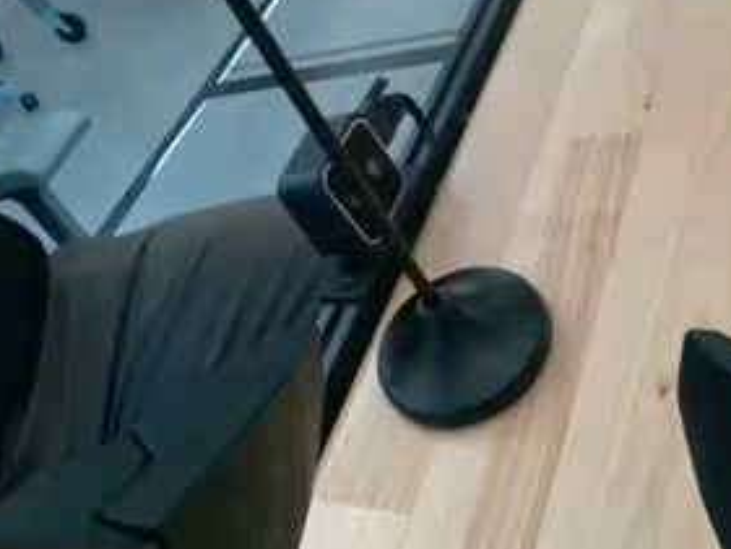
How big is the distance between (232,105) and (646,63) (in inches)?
80.89

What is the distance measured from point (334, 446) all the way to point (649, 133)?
181 mm

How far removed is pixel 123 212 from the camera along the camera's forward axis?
2.232 m

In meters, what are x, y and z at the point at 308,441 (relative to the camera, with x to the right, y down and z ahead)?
(-0.006, 0.019, 0.099)

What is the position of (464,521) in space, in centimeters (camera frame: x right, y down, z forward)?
(3.2, 7.9, 27.5)

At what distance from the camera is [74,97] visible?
115.64 inches

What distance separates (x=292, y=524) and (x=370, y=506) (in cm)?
21.0

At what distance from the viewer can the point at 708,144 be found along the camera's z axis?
1.070 ft

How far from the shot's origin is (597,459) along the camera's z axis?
265mm

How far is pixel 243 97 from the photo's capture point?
2.335m

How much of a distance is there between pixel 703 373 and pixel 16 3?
4.188m

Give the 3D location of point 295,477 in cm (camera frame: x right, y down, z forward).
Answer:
(-0.7, 2.1, 9.3)

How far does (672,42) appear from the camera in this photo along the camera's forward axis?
14.87 inches

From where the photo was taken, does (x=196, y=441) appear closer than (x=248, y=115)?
Yes

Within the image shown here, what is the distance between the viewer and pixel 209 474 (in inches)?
2.72

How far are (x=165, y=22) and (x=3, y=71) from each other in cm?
82.4

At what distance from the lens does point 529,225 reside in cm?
34.7

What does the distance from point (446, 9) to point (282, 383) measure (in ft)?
7.057

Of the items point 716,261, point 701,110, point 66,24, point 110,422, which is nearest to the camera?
point 716,261

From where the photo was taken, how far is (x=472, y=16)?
1.559ft

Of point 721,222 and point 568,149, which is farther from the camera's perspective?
point 568,149

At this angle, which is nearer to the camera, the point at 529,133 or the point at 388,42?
the point at 529,133

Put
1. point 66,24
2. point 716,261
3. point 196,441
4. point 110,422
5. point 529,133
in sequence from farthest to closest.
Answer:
point 66,24
point 110,422
point 529,133
point 716,261
point 196,441
